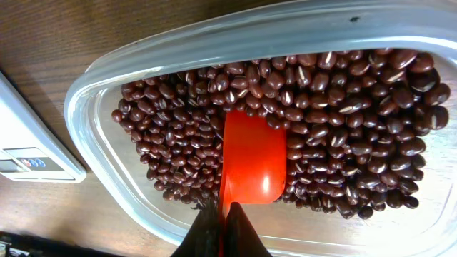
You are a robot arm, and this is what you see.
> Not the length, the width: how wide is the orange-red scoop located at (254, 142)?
0.030 meters
